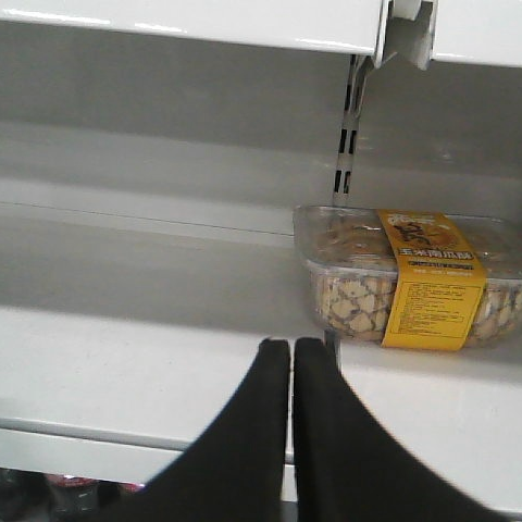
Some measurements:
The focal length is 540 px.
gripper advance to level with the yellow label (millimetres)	306
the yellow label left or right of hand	right
